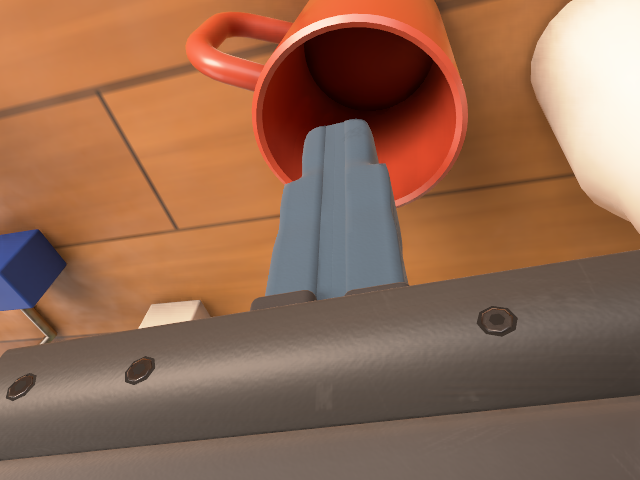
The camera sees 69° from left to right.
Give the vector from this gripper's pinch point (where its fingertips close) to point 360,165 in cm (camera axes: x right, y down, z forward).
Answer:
(0.3, 1.0, -3.1)

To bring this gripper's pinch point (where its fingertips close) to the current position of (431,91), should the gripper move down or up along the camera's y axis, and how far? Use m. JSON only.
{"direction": "up", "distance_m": 0.044}

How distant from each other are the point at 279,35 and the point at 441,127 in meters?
0.09

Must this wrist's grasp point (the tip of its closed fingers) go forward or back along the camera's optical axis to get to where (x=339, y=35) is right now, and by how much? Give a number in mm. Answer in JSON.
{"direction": "forward", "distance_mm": 89}

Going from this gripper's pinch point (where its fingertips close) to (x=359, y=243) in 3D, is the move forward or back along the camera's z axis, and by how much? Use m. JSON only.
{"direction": "back", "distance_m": 0.054}

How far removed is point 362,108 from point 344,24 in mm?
114

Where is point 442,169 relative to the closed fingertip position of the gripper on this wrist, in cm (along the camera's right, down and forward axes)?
(4.0, 0.2, 3.0)

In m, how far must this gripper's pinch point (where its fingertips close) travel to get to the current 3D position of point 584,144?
0.09

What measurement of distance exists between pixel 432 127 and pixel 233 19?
0.338ft

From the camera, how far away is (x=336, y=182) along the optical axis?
0.386ft

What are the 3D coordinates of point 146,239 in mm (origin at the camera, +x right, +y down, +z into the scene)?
(-135, 0, 361)

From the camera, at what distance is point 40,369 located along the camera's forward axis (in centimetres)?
7.4

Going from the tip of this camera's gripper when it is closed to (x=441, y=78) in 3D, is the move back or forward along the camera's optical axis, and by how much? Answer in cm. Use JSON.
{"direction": "forward", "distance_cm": 6.1}

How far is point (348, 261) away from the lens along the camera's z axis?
93mm

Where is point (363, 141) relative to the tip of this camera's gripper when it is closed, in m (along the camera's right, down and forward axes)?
(0.005, 0.001, -0.020)

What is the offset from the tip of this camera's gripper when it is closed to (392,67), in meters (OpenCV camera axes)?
(0.031, -0.062, 0.096)

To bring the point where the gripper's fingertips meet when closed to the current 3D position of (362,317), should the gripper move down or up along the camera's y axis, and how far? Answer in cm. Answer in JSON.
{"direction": "down", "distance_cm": 4.0}

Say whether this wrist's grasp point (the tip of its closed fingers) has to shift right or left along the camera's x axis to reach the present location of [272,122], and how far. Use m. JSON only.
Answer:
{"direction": "left", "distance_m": 0.027}

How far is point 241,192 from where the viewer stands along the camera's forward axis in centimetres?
32.0

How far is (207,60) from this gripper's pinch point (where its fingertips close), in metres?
0.07
